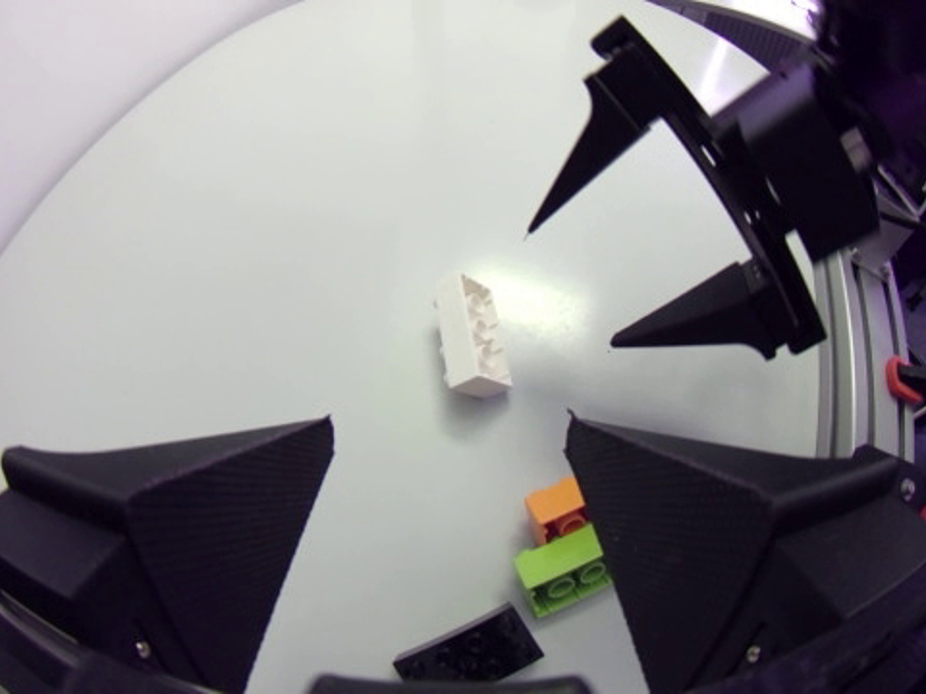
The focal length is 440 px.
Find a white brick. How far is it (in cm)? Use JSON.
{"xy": [477, 334], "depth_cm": 23.0}
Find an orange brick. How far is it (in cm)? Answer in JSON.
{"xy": [558, 509], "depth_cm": 17.6}
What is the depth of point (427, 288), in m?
0.279
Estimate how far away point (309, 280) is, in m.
0.287
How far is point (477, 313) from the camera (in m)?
0.239
